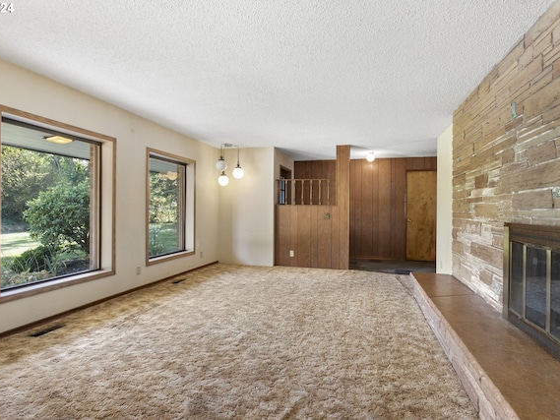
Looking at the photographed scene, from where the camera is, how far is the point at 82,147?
130 inches

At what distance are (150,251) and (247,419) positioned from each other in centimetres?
332

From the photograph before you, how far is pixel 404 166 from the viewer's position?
6.47 metres

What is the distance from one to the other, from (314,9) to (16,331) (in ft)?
11.6

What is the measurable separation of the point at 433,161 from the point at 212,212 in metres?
5.05

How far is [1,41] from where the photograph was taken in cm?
210

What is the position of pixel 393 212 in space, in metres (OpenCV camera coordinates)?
(2.69, 0.07, 6.53)

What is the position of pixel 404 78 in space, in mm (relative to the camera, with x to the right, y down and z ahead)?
(1154, -1226, 2557)

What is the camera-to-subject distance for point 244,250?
18.9ft

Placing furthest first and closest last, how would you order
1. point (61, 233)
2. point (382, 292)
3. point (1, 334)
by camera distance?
1. point (382, 292)
2. point (61, 233)
3. point (1, 334)

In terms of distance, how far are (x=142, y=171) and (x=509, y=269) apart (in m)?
4.20

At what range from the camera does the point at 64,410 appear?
5.12 feet

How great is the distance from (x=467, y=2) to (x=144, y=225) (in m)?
4.10

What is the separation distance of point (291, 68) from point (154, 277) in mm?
3459

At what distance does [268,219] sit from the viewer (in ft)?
18.4

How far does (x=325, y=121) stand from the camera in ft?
12.8

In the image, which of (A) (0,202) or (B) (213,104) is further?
(B) (213,104)

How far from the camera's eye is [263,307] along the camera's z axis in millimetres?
3223

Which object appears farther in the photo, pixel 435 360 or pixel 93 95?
pixel 93 95

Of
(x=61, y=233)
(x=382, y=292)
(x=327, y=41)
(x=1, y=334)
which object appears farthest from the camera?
(x=382, y=292)

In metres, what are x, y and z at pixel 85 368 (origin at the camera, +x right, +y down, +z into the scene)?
(-1.37, 1.11, 1.97)

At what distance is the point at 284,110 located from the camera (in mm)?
3484

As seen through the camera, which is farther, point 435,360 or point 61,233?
point 61,233
